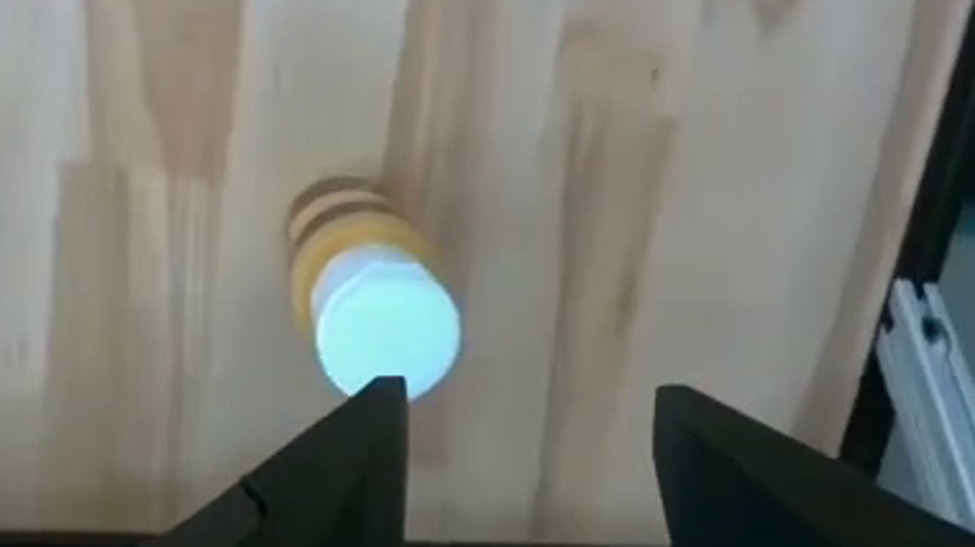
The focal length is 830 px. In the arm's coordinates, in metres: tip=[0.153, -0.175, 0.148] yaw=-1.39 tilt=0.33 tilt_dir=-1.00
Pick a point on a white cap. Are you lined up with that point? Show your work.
White cap: at (385, 310)
Where the gripper would land: (437, 322)
Gap right in the picture ≈ -0.010 m
Gap up in the picture ≈ 0.003 m
Picture right, in the arm's axes = (cos(yaw), sin(yaw)) = (cos(-1.39), sin(-1.39)) = (0.180, -0.984)
Picture up, in the arm's axes = (-sin(yaw), cos(yaw)) = (0.984, 0.180)
Move = gap right × picture right + gap up × picture up = -0.010 × (0.180, -0.984) + 0.003 × (0.984, 0.180) = (0.001, 0.010) m
Goal = tip + move = (0.153, -0.175) + (0.001, 0.010) = (0.154, -0.165) m
Distance to move = √(0.001² + 0.010²) = 0.010 m
Lined up (within 0.02 m)? 0.010 < 0.02, so yes
